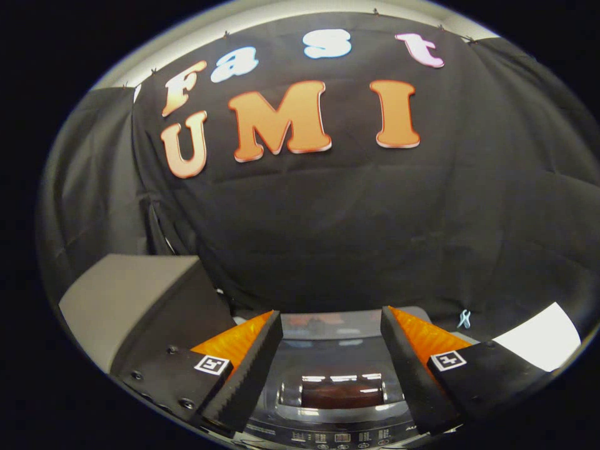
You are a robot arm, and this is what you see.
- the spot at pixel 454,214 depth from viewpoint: 63.6 cm
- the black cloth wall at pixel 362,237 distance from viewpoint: 75.9 cm
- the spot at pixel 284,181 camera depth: 73.6 cm
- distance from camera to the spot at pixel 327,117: 61.2 cm
